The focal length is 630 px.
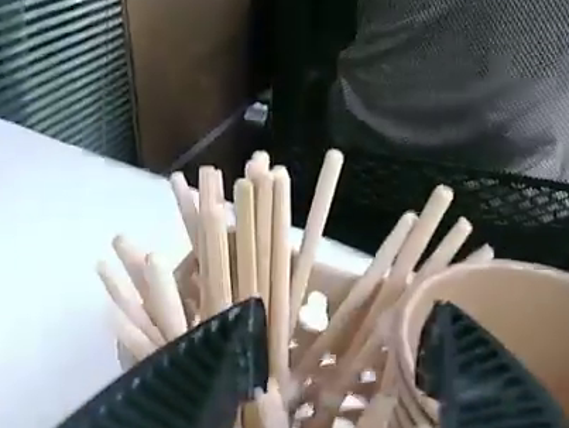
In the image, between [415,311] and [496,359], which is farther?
[415,311]

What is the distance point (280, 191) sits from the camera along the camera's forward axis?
0.182 metres

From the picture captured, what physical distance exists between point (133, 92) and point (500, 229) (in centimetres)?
84.3

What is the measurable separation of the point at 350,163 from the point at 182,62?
30.03 inches

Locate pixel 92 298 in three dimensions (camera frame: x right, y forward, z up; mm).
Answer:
(-122, 407, -54)

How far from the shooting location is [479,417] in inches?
3.79

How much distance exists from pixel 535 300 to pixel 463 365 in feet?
0.290

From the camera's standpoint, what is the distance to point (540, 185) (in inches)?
28.63

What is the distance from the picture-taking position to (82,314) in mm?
394

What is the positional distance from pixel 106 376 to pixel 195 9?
114.8 cm

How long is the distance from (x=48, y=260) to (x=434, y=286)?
320 millimetres

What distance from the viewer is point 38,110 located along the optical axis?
114.8 centimetres

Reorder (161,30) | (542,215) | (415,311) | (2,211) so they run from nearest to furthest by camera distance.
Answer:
(415,311), (2,211), (542,215), (161,30)

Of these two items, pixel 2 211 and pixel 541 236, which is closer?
pixel 2 211

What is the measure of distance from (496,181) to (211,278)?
0.618m

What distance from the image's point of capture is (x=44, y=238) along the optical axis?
0.449 metres

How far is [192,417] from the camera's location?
9.9 cm

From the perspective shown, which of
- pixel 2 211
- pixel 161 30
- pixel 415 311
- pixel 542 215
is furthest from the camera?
pixel 161 30

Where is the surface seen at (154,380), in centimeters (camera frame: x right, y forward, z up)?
(-2.2, 10.7, -2.8)

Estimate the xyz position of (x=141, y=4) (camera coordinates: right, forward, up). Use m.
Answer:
(-0.269, 1.212, 0.395)

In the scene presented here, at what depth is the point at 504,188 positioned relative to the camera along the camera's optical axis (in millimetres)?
734

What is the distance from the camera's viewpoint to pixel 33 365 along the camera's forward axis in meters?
0.358
